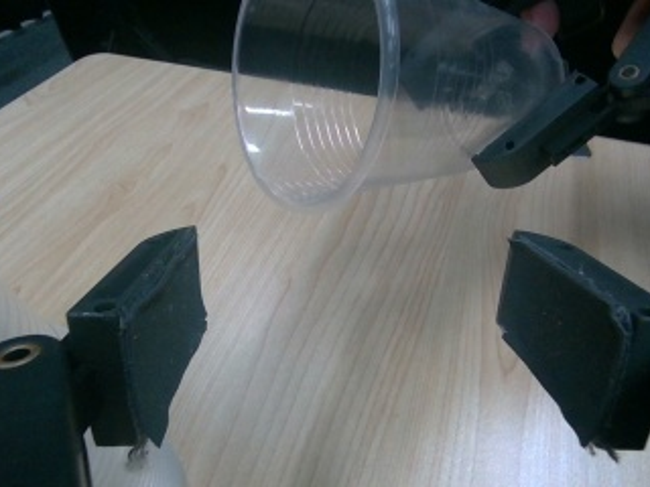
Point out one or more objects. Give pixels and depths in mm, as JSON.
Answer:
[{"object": "cup", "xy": [338, 100], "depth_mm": 145}]

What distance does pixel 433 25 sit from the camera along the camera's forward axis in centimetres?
9.7

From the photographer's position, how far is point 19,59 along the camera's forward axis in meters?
1.85

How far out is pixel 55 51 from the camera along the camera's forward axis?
1.90m

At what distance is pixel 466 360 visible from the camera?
233 mm

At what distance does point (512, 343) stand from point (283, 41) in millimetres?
107

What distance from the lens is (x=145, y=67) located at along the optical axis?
18.29 inches

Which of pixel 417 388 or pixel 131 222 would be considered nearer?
pixel 417 388

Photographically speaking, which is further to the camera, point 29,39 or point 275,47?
point 29,39

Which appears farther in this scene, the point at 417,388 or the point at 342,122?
the point at 417,388

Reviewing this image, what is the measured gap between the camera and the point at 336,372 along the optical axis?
22.8 cm

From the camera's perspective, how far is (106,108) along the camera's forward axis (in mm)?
411

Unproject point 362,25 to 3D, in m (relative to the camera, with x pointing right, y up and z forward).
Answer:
(0.011, 0.066, 0.134)

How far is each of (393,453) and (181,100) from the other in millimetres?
360

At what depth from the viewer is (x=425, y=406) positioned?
0.710ft

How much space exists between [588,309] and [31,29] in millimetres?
2694

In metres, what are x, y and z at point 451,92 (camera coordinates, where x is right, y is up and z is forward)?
(0.031, 0.037, 0.109)

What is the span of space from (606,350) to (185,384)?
0.656 feet
